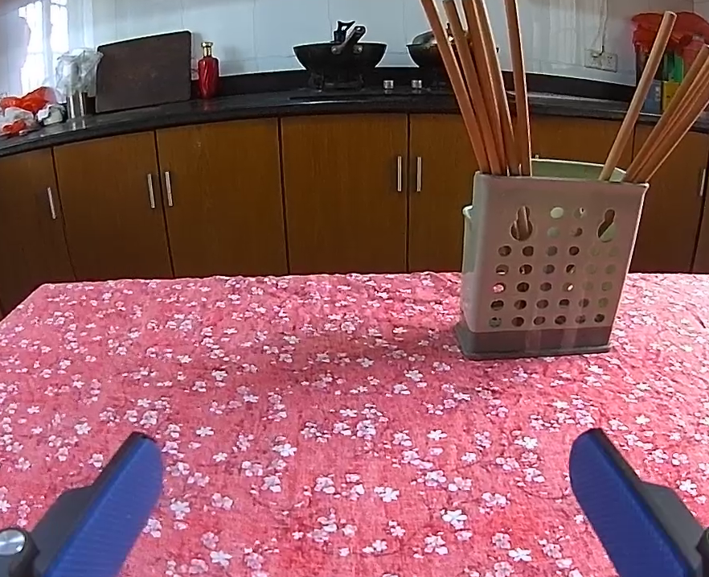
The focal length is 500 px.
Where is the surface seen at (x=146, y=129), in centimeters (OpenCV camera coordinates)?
(-61.6, -47.2, 132.0)

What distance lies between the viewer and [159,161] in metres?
1.365

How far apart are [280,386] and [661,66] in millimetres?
2210

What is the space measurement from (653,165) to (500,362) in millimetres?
186

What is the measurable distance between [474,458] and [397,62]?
1827 millimetres

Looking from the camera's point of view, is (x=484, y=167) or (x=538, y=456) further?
(x=484, y=167)

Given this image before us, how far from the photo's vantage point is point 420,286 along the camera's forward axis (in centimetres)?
48.4

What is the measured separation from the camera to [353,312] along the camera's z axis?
43.6 centimetres

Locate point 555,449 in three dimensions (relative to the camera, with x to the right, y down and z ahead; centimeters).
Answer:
(11.9, 9.6, 26.6)

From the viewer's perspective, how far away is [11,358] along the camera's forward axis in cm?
36.3

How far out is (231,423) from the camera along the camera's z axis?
0.986 ft

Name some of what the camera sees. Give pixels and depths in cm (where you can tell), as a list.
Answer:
- red floral cloth [330, 419]: 30.4 cm
- beige perforated utensil holder [547, 269]: 33.6 cm
- black counter [208, 96]

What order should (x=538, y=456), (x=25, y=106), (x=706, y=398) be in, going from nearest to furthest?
(x=538, y=456) < (x=706, y=398) < (x=25, y=106)

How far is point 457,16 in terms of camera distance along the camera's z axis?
0.775 ft

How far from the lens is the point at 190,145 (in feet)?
4.437

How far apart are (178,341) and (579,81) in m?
2.064

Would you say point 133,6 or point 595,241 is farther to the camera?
point 133,6

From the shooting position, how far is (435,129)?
1387 mm
